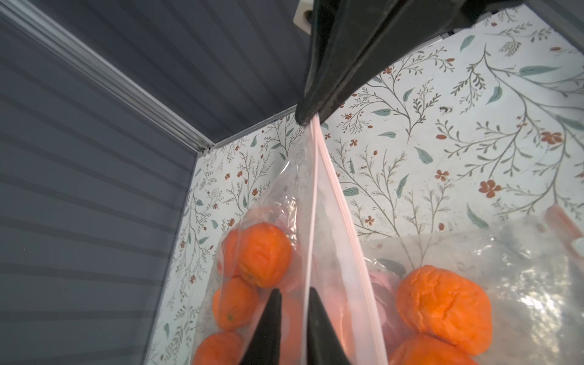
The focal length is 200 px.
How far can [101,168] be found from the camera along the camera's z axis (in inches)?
16.45

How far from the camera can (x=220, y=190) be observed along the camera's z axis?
477mm

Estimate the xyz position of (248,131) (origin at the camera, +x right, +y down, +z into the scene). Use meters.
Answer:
(-0.125, -0.134, 0.585)

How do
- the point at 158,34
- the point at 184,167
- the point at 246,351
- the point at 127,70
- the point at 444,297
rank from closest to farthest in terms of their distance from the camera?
the point at 246,351 → the point at 444,297 → the point at 158,34 → the point at 127,70 → the point at 184,167

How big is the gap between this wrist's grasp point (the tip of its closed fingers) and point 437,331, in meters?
0.143

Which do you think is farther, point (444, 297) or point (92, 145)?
point (92, 145)

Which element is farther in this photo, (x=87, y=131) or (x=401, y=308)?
(x=87, y=131)

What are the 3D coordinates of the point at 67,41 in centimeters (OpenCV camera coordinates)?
(-43.3, -25.3, 39.5)

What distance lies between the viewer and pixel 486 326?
0.152 metres

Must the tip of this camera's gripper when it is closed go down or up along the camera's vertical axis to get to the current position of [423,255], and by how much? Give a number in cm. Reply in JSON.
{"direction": "down", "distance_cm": 2.9}

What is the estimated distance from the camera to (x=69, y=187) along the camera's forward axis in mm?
370

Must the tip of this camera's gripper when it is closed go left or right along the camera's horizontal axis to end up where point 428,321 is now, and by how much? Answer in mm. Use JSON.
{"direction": "right", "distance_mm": 108}

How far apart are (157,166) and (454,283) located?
1.984 feet

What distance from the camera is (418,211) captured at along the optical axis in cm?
25.6

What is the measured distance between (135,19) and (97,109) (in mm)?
196

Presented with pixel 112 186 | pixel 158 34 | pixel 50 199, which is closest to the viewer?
pixel 50 199

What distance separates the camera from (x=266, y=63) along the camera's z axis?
447 mm

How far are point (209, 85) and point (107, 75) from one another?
20.8 cm

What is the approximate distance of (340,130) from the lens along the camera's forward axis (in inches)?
14.63

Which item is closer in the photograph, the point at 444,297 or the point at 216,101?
the point at 444,297

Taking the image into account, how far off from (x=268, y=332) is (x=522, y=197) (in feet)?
0.948

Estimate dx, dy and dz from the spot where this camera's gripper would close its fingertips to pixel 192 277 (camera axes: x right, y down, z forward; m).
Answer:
(-0.196, 0.127, 0.310)

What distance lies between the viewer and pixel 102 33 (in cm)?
39.6

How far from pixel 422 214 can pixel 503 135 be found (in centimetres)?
12.8

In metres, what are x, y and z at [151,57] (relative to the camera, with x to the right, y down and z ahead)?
(-0.299, -0.246, 0.434)

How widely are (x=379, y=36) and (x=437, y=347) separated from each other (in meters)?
0.201

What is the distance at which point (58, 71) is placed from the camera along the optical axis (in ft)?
1.293
